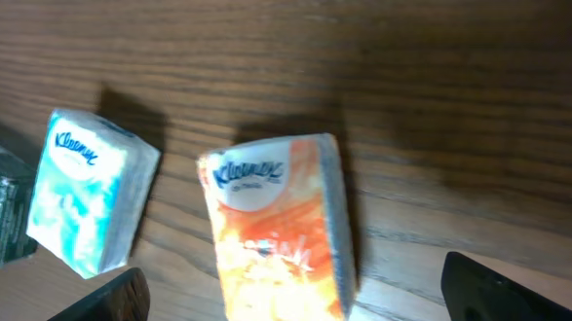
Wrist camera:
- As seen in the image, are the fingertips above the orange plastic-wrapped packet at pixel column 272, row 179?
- no
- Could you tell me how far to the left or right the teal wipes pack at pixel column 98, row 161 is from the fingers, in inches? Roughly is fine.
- 3 in left
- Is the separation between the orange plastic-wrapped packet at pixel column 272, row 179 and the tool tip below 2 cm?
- no
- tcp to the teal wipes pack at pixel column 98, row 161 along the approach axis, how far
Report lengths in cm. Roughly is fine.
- 6 cm
